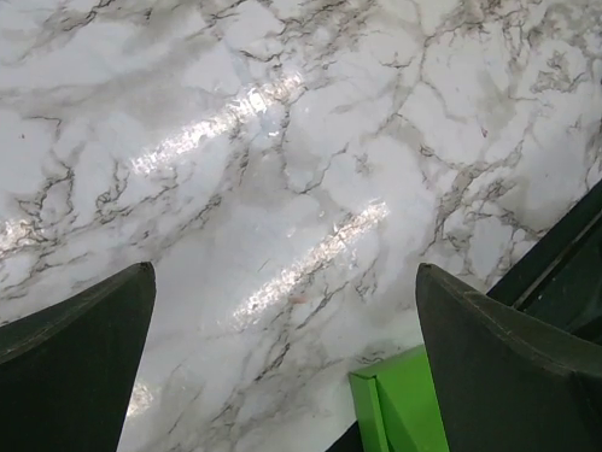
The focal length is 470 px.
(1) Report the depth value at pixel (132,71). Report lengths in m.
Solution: It's roughly 0.27 meters from the lens.
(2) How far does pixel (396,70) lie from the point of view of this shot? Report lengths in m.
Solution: I'd estimate 0.36 meters.
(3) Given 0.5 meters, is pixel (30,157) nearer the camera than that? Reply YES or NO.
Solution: YES
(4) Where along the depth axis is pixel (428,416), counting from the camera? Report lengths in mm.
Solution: Roughly 282 millimeters from the viewpoint.
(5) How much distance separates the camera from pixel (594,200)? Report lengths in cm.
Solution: Maybe 45 centimeters.
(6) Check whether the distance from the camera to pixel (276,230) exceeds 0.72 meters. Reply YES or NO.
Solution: NO
